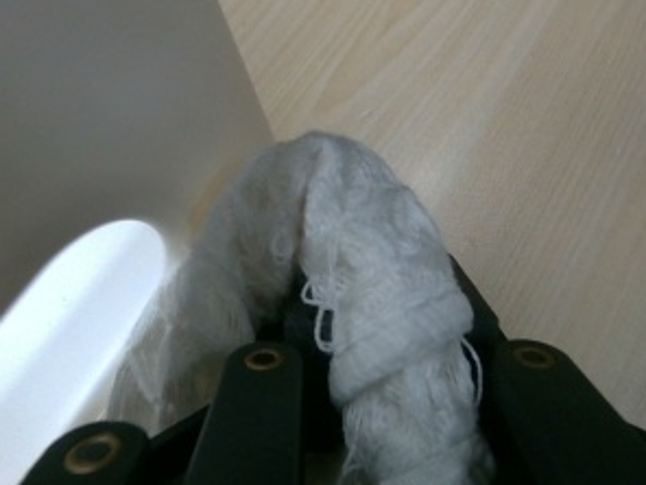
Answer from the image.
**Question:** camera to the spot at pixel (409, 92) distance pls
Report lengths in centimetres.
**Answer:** Looks like 19.6 centimetres.

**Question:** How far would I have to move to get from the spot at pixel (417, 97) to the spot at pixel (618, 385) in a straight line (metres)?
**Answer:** Roughly 0.126 metres.

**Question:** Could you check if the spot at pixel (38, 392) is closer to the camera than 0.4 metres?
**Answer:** yes

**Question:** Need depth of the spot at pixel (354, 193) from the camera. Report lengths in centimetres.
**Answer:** 8.5 centimetres, roughly.

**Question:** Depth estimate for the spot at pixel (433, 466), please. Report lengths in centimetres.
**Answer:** Approximately 6.5 centimetres.

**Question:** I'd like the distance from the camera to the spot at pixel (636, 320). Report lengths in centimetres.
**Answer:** That's 14.4 centimetres.

